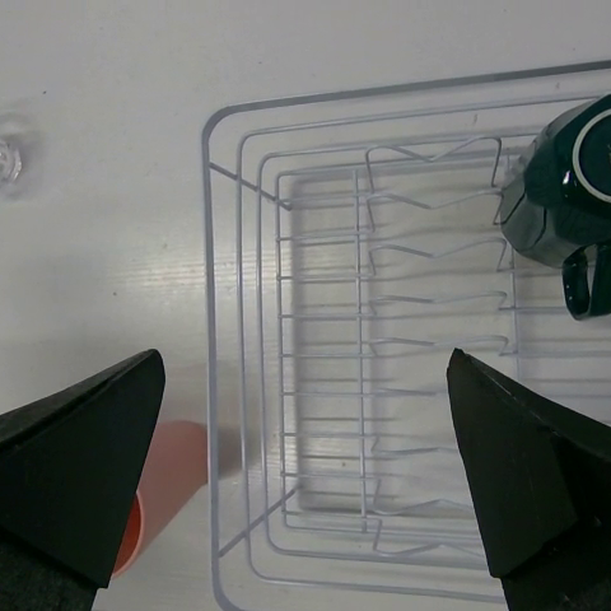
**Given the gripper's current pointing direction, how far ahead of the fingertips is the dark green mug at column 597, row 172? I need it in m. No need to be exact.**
0.12

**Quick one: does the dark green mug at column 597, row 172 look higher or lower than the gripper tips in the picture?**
higher

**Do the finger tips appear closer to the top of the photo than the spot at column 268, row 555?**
yes

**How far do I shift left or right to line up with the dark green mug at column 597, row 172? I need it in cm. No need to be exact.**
right 14

